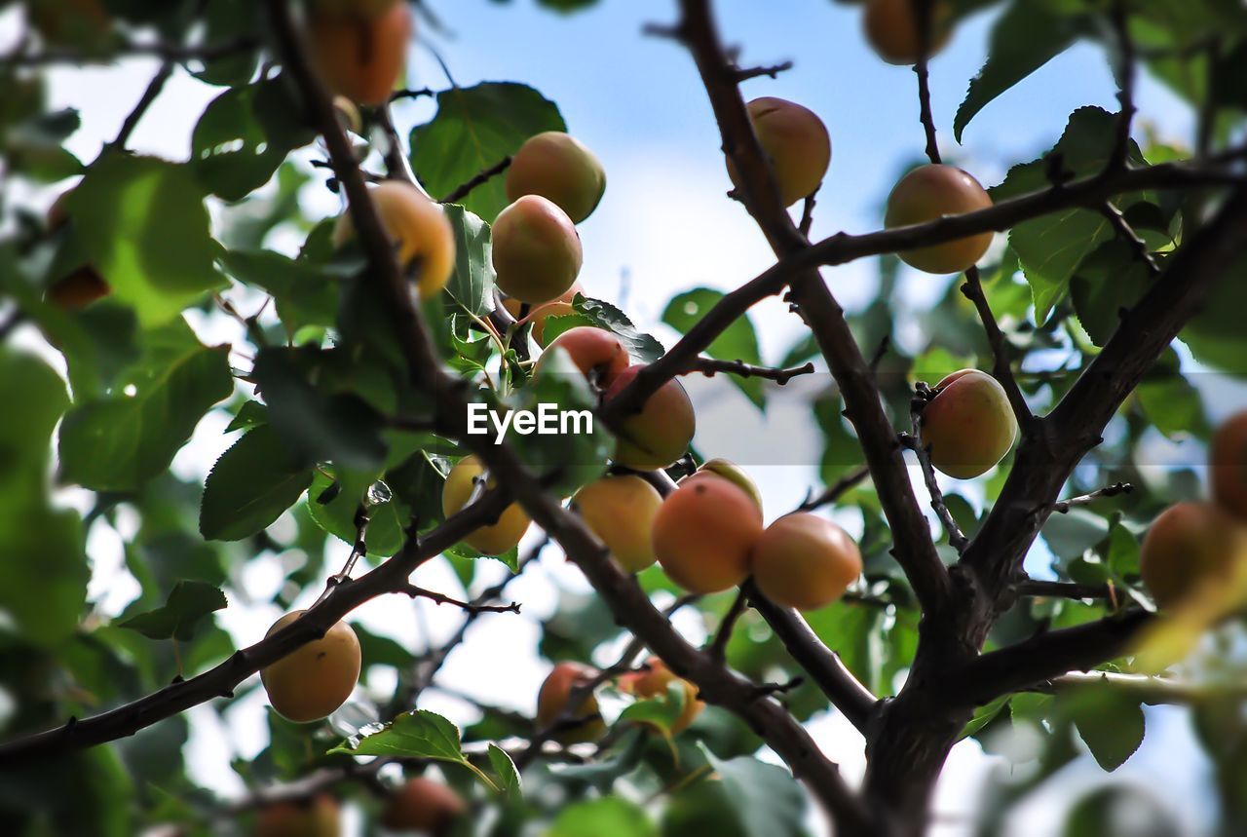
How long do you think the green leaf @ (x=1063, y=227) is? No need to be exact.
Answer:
Roughly 3 inches.
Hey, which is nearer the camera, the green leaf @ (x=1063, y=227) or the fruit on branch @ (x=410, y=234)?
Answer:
The fruit on branch.
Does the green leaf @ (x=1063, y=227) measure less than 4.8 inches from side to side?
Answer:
Yes.
